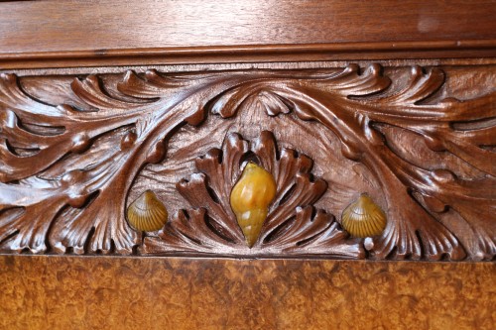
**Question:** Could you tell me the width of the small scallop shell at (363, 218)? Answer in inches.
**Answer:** approx. 1.1 inches

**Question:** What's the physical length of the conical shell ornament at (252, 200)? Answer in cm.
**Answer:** approx. 5.1 centimeters

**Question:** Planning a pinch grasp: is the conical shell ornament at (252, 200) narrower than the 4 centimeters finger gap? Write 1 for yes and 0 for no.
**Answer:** 1

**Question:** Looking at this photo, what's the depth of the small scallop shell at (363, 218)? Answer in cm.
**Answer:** approx. 61.2 centimeters

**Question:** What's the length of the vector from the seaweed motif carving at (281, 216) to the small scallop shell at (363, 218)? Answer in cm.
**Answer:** approx. 5.2 centimeters

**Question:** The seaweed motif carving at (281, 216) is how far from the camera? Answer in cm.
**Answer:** approx. 62.7 centimeters

